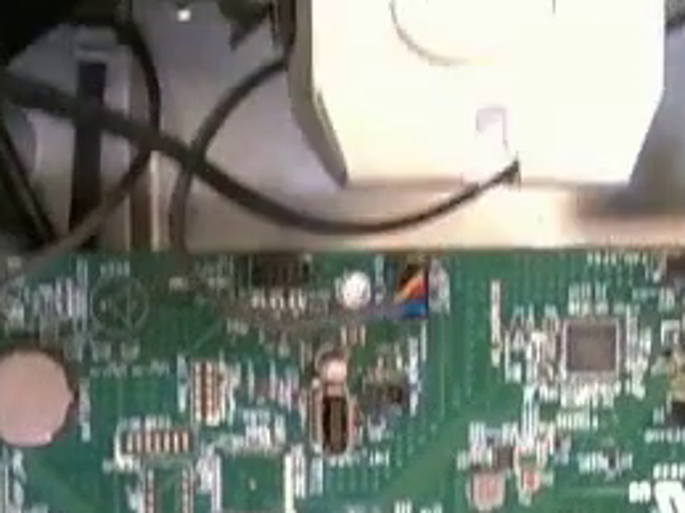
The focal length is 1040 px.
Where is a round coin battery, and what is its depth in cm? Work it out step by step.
Position in the image: (25, 390)
Edges: (22, 345), (22, 448)
Size in pixels = 448 - 345 = 103 px
Physical size ≈ 2.2 cm
Distance = focal length × physical size / size in pixels = 1040 × 2.2 / 103 = 22.2 cm
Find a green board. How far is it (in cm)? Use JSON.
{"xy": [244, 453], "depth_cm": 22.7}
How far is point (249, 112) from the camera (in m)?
0.234
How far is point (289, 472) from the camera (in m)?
0.227
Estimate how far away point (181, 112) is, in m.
0.235
